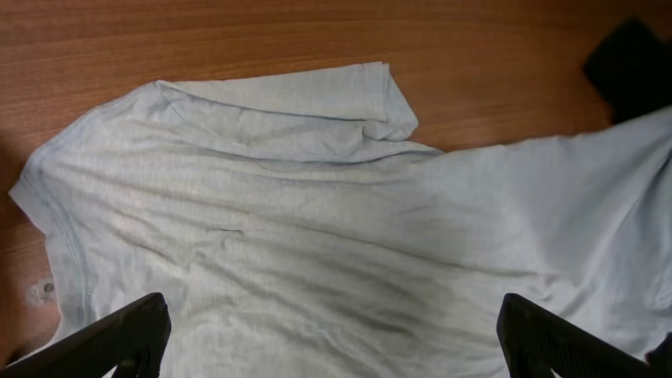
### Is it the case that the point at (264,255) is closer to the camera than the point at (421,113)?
Yes.

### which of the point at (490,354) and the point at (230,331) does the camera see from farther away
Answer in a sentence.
The point at (490,354), it's more distant.

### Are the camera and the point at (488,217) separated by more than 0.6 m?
No.

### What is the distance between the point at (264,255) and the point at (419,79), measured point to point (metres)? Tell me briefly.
About 0.265 m, straight-line.

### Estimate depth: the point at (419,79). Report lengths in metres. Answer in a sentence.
It's roughly 0.398 m from the lens.

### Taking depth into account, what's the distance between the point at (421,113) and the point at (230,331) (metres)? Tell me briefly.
Roughly 0.298 m in a straight line.

